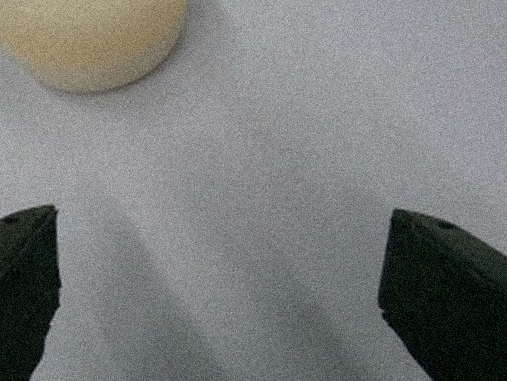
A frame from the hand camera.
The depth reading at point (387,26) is 0.168 m.
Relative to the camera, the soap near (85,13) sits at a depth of 0.122 m.
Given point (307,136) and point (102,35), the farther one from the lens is point (307,136).
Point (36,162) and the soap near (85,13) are 0.049 m apart.
